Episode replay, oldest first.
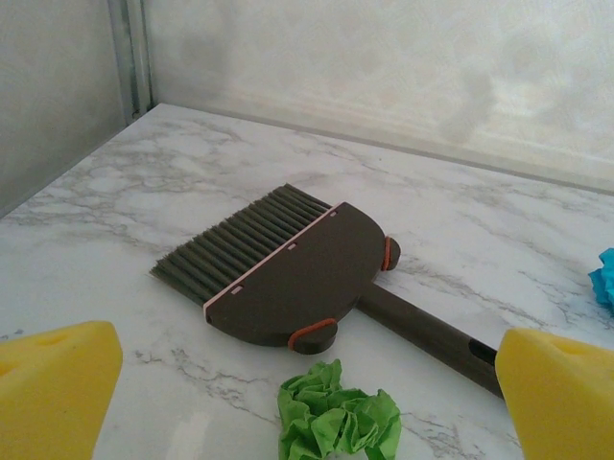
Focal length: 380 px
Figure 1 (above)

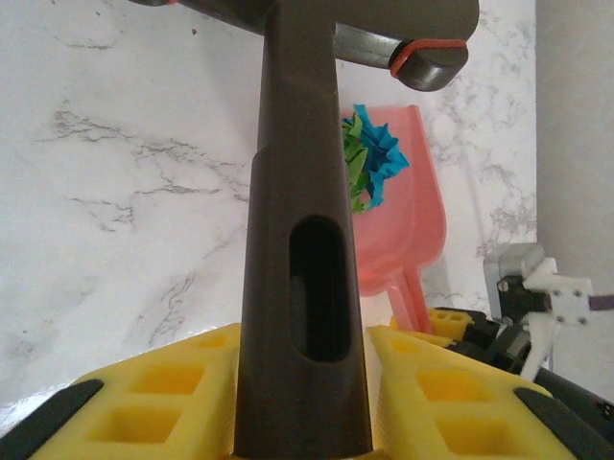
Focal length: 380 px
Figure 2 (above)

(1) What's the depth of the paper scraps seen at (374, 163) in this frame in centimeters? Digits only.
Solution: 26.1
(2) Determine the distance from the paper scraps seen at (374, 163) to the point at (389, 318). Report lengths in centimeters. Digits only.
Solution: 14.5
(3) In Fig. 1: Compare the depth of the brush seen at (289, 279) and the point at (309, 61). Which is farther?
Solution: point at (309, 61)
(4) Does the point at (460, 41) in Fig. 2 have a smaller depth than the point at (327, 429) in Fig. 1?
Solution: Yes.
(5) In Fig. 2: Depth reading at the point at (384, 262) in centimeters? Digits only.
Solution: 30.9
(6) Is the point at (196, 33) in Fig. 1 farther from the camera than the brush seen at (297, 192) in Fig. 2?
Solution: Yes.
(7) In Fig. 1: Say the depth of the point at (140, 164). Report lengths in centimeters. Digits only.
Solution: 35.0
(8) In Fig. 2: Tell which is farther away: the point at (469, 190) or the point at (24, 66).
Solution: point at (469, 190)
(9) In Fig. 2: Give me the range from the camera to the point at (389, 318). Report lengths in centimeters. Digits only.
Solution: 33.0
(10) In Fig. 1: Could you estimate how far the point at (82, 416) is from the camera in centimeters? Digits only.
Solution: 8.3
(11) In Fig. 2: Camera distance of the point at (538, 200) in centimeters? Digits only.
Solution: 59.0
